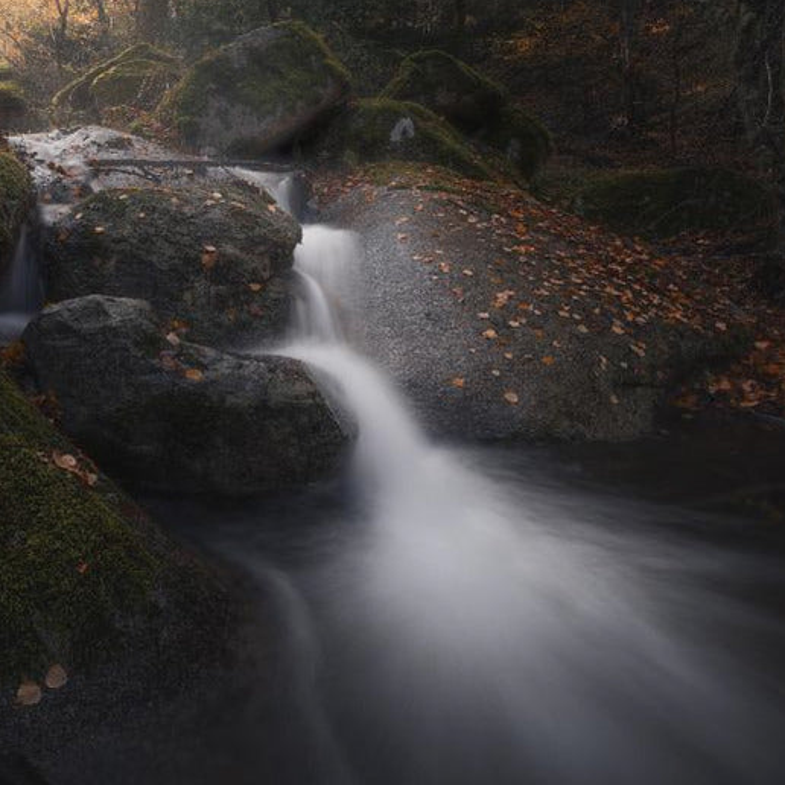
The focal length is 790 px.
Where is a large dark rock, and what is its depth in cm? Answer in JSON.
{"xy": [180, 402], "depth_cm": 212.0}
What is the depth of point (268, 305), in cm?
300.7
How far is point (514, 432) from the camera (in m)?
2.626
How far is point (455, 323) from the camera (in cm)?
292.2
